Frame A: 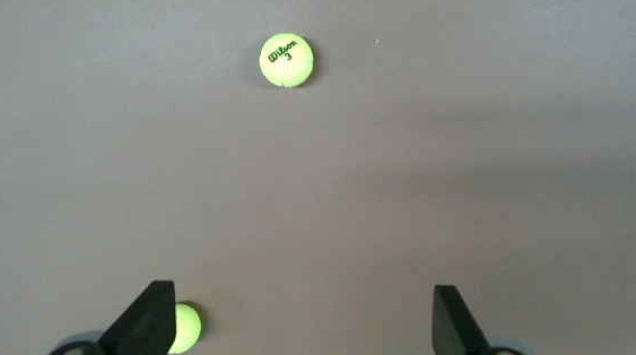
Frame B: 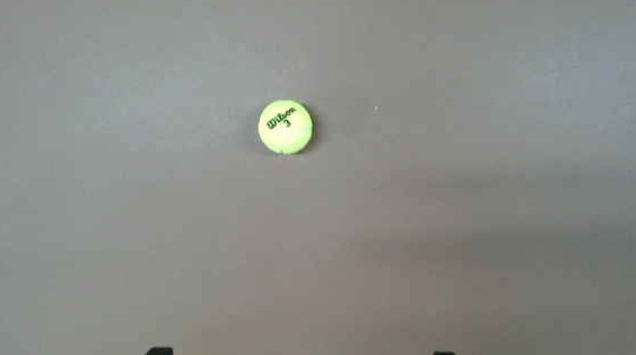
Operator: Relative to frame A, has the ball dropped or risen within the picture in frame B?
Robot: dropped
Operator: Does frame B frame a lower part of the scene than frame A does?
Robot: no
